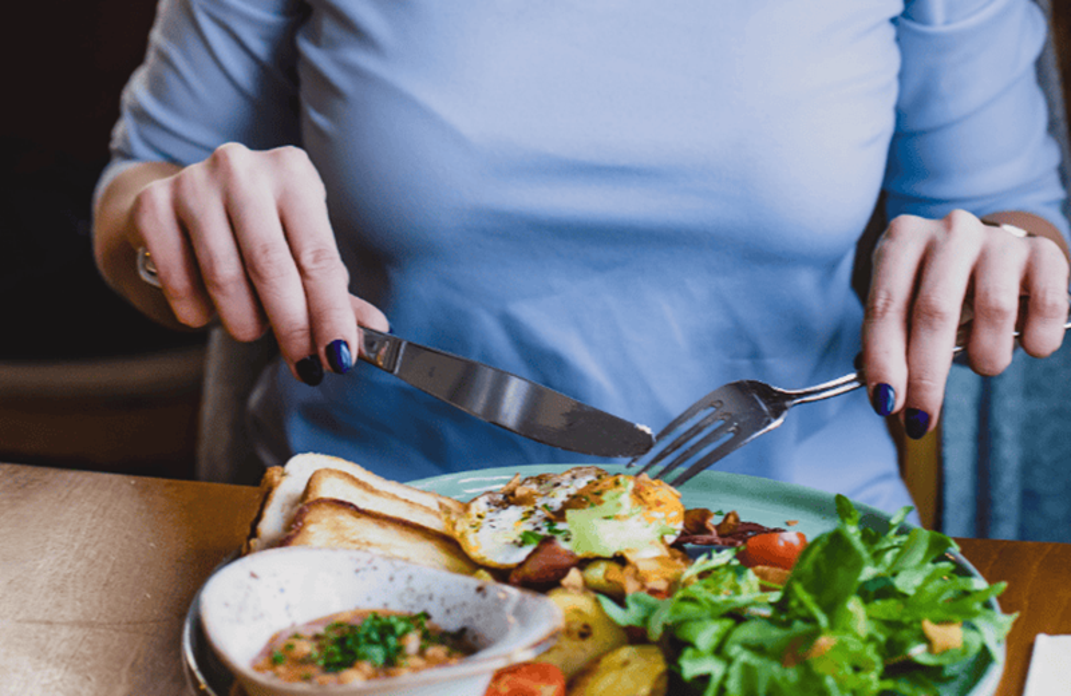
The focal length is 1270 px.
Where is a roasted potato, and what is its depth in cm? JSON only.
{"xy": [581, 632], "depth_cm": 44.6}
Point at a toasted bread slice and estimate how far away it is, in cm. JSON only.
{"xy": [295, 491], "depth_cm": 51.9}
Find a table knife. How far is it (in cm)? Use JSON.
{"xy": [491, 395], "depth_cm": 53.8}
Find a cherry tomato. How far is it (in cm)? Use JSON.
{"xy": [773, 549], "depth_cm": 49.0}
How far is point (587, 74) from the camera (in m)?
0.66
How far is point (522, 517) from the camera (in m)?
0.51
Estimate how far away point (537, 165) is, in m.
0.66
